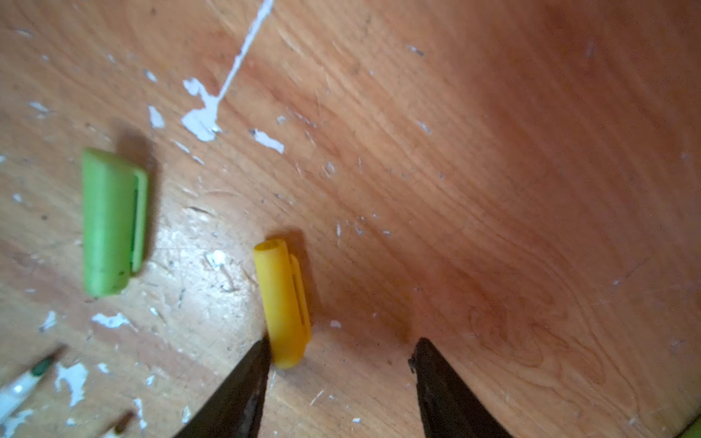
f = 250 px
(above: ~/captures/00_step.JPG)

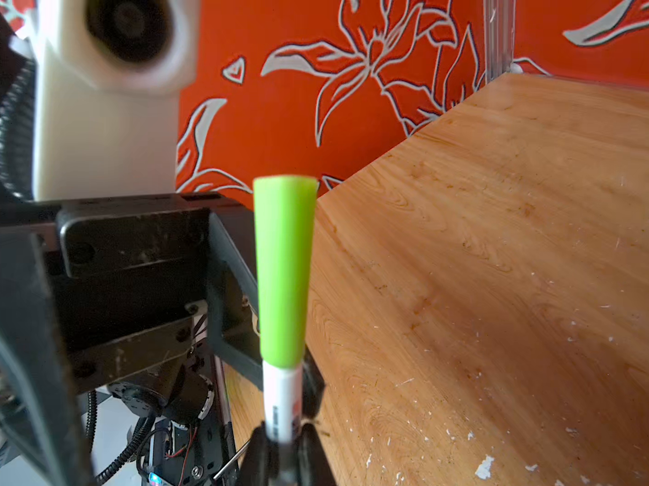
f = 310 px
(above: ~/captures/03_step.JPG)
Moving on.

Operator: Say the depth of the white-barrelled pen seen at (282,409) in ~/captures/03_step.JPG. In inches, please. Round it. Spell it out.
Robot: Three inches
